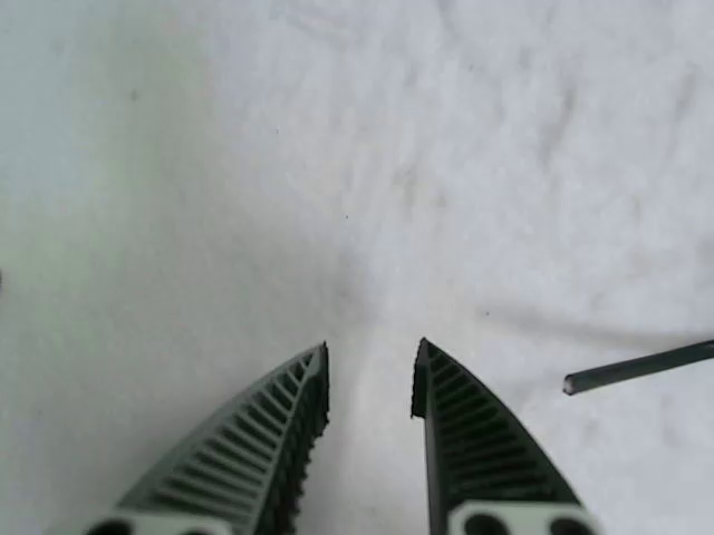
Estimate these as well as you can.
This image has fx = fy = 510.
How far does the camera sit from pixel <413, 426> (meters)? 0.148 m
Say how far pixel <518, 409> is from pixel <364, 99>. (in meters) 0.098 m
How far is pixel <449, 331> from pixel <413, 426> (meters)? 0.030 m
